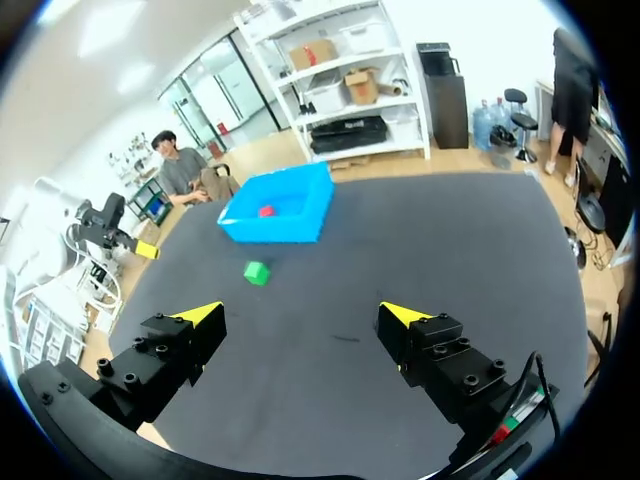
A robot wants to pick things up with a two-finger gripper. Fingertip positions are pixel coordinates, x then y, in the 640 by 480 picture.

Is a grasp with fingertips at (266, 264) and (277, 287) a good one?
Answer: No

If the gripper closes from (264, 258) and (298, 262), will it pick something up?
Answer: No

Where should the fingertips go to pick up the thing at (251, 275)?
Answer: [[251, 290], [269, 262]]

